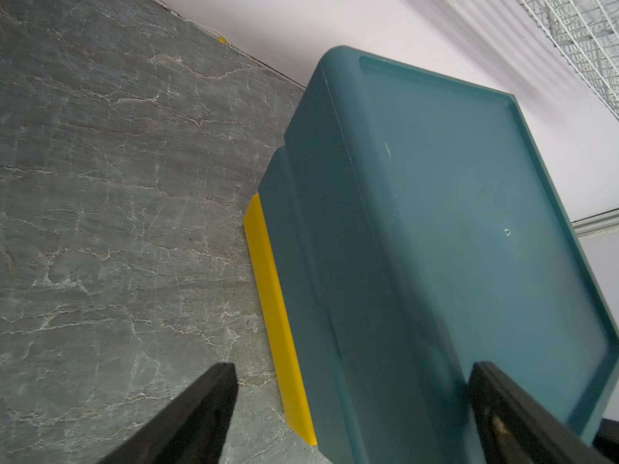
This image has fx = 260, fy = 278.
(1) Is the yellow strip at [299, 408] left or right of the gripper, and by how much (cm)? Number only. Positive means right.
Solution: -4.0
(2) What forward advance puts the fingertips level with the yellow strip at [299, 408] (cm)? Number only.
Solution: 6.6
